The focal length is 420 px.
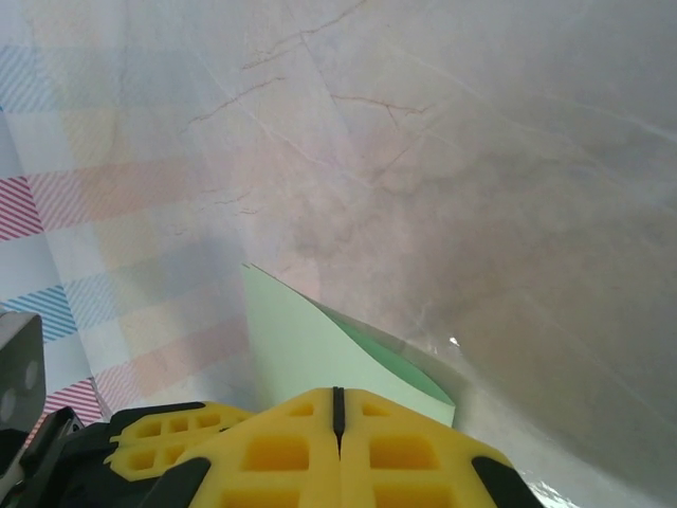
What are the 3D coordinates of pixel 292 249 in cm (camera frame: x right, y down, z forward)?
(-1.3, -0.2, 13.2)

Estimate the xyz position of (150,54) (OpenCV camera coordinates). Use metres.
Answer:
(-0.074, -0.081, 0.167)

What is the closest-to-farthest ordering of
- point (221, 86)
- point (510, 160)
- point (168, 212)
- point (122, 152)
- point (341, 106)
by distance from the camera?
point (510, 160) < point (341, 106) < point (221, 86) < point (168, 212) < point (122, 152)

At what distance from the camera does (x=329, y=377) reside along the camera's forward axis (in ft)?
0.449

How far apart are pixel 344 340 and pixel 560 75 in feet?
0.288

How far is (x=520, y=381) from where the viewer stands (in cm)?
8.5

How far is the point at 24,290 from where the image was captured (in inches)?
24.40

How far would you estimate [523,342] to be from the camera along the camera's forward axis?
0.082 meters

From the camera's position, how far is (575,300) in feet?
0.236

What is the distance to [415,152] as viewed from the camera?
87mm

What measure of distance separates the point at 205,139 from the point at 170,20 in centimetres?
4.2

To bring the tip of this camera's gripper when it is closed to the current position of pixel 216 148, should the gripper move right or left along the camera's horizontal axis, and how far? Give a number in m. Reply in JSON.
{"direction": "left", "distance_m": 0.044}

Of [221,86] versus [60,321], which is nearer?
[221,86]

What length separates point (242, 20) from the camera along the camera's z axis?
117 mm

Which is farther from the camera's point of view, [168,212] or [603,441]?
[168,212]

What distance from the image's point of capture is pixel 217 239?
6.72 inches

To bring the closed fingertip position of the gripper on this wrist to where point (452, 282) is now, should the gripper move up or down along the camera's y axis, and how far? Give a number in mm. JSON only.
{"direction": "up", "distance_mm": 29}

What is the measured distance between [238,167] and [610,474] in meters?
0.128

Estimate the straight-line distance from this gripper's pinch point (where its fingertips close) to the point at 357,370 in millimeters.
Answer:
32

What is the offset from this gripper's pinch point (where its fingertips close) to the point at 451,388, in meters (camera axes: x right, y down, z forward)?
(0.027, -0.003, 0.007)

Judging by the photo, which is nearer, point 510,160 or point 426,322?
point 510,160

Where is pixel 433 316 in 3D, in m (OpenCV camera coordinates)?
(0.023, 0.014, 0.097)

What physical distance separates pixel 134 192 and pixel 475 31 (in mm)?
212

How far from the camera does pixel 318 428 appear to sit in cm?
7.2

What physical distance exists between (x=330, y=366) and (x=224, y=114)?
0.090 m

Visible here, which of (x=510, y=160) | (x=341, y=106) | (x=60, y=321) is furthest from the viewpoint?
(x=60, y=321)

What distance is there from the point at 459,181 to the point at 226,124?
0.089m
